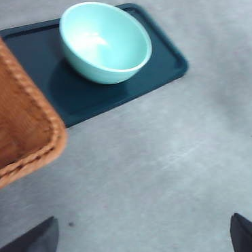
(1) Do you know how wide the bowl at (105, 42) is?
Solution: ~12.3 cm
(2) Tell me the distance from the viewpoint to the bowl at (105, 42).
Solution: ~46.6 cm
